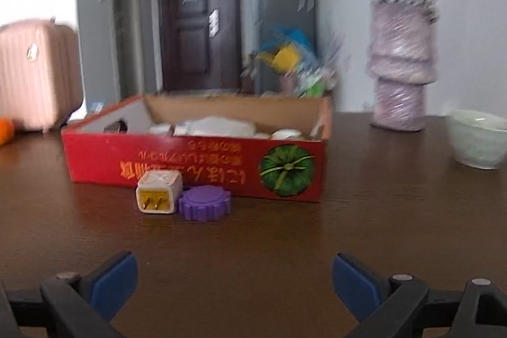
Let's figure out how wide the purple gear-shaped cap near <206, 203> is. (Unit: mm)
52
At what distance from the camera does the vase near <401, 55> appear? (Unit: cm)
56
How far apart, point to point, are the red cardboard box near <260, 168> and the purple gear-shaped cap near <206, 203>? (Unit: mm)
68
